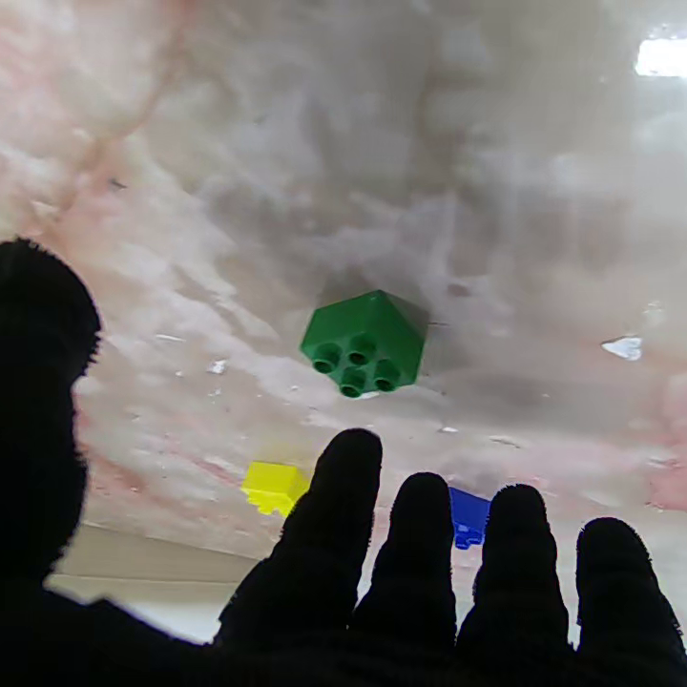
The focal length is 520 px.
- The gripper is over the separate green brick at x=361, y=346 and must go to the small blue brick at x=471, y=509. Which way across the image should it move, left or right?
- Right.
- Which side of centre would the small blue brick at x=471, y=509 appear on in a copy of this photo wrongly mirrored left-to-right once, left or right?
- Left.
- Working up from the photo's lower edge, would the yellow brick at x=276, y=483 be met later than the separate green brick at x=361, y=346?
- No.
- If a depth map placed the yellow brick at x=276, y=483 at the distance where the separate green brick at x=361, y=346 really is, would the mapped distance for the yellow brick at x=276, y=483 be too high or too low?
- Too low.
